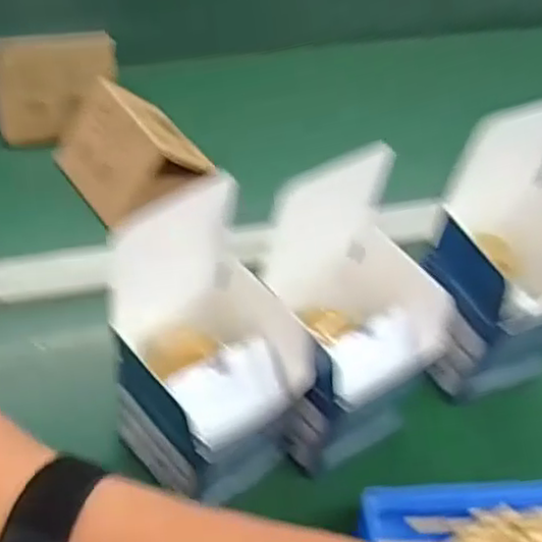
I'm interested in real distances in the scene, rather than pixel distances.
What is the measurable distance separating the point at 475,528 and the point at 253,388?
16.2 centimetres

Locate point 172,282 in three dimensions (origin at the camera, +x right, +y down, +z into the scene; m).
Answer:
(-0.056, 0.007, 0.393)

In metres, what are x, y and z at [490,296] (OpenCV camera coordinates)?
(0.131, 0.017, 0.446)

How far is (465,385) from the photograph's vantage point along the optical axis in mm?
505

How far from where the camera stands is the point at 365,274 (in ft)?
1.54

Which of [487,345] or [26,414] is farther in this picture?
[26,414]

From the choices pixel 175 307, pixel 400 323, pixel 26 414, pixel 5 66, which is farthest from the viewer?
pixel 5 66

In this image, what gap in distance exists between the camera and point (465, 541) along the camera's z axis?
16.61 inches

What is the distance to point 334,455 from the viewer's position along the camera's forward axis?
449 millimetres

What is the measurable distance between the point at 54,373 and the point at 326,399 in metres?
0.26

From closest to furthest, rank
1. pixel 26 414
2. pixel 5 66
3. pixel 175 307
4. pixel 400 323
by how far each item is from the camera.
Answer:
1. pixel 175 307
2. pixel 400 323
3. pixel 26 414
4. pixel 5 66

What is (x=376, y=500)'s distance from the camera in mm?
406

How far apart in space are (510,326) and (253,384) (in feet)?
0.55

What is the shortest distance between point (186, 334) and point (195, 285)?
0.03m

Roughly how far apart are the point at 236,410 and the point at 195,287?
75 mm

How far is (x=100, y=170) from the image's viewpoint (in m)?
0.57

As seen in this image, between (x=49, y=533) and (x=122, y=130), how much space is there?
1.331 feet

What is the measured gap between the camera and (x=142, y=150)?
21.70 inches

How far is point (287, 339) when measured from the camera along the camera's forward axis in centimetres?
40.6

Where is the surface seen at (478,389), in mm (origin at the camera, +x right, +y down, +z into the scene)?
(142, 84, 505)

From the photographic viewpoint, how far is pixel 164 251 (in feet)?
1.24

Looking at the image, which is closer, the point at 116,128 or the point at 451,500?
the point at 451,500
